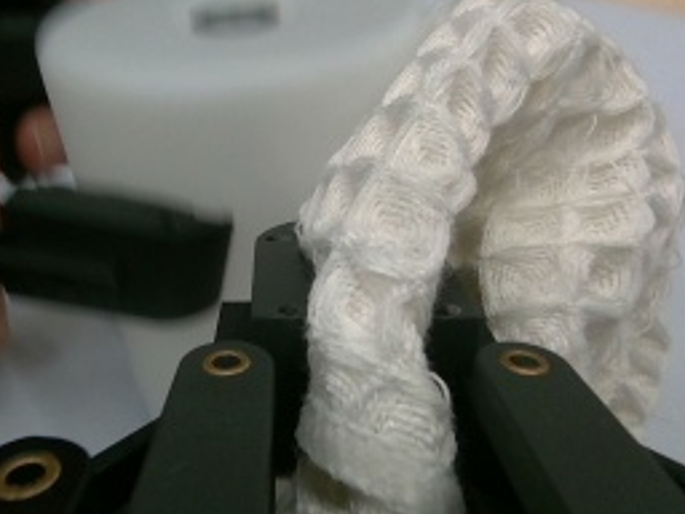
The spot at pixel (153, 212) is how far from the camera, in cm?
9.7 centimetres
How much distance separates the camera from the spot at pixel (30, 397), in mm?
203 millimetres
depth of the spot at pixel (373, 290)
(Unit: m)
0.075 metres
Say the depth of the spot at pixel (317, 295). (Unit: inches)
3.0 inches
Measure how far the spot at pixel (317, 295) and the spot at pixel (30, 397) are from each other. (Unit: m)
0.174 metres
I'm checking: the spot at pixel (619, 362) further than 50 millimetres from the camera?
yes
